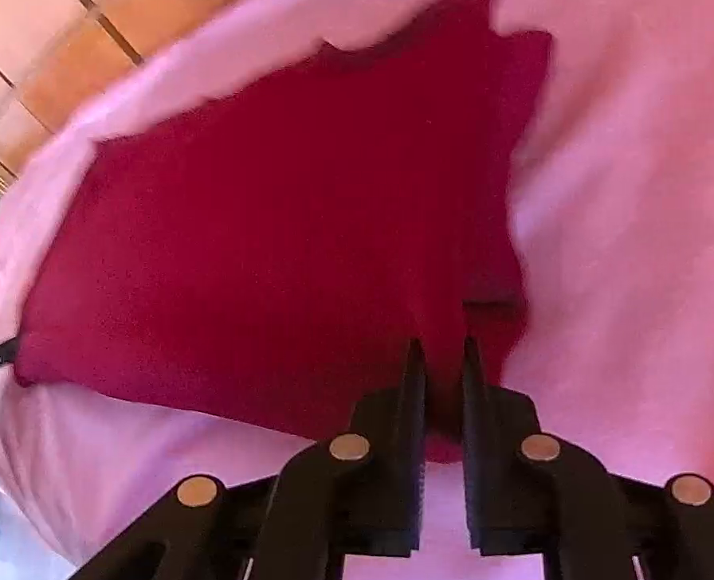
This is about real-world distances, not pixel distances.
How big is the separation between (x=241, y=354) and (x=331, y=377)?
51 mm

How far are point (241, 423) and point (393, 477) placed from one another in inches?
6.11

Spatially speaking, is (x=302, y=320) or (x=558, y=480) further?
(x=302, y=320)

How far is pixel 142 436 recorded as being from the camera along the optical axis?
0.817 ft

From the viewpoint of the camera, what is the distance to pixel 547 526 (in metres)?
0.065

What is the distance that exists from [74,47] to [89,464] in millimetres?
712

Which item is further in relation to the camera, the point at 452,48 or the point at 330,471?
the point at 452,48

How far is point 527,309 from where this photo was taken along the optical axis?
0.175m

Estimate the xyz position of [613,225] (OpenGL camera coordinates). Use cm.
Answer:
(9.8, 2.3, -17.1)

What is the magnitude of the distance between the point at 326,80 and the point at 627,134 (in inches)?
7.09

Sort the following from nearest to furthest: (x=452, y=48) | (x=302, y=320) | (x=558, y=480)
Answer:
(x=558, y=480), (x=302, y=320), (x=452, y=48)

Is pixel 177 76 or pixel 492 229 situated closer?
pixel 492 229

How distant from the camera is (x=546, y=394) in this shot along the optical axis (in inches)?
6.18

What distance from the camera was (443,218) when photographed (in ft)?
0.631

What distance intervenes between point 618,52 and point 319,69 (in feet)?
0.604

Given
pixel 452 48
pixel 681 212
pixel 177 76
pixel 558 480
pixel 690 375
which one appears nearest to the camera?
pixel 558 480

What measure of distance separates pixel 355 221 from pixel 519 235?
0.225 feet

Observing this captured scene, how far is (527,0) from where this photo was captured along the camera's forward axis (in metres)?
0.267

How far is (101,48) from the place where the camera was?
0.660m

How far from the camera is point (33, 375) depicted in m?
0.344

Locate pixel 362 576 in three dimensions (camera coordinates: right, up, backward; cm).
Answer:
(-0.2, -10.3, -15.6)

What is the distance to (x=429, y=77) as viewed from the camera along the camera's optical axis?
0.792 ft

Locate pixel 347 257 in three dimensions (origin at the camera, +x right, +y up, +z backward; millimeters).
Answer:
(-4, 13, -204)
